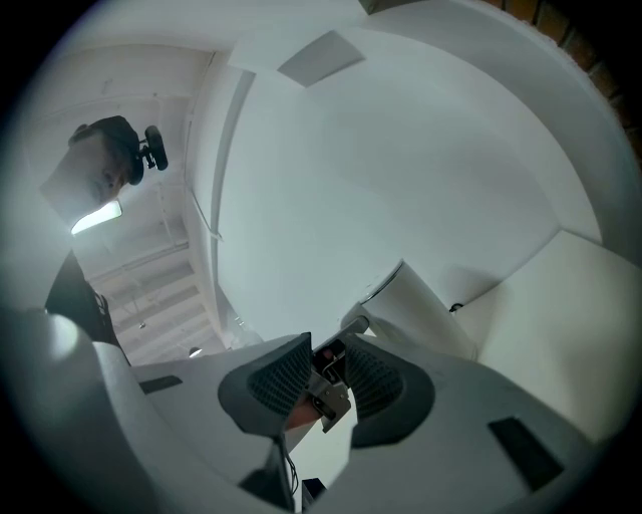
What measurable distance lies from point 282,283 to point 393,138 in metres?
0.751

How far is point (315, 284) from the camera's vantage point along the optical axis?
0.628 m

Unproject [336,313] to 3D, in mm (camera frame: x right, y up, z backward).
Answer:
(50, -228, -610)

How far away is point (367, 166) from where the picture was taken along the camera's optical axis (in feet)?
1.185

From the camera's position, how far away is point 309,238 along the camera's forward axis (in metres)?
0.563

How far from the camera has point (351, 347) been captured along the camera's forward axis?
3.70 inches

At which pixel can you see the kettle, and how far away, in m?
(426, 306), 0.204 m

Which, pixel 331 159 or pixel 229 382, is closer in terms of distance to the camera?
pixel 229 382

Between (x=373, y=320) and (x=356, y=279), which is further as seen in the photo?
(x=356, y=279)

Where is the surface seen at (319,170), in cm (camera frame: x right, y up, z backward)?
(-1.6, 28.5, -44.6)

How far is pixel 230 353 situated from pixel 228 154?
42.60 inches

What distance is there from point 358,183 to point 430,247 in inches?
10.13

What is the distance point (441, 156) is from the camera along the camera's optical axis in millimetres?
253

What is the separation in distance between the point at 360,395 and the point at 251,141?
0.908m

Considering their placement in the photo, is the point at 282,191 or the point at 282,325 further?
the point at 282,325

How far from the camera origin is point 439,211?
0.299 metres

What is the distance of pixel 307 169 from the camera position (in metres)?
0.469

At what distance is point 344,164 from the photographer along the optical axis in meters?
0.395
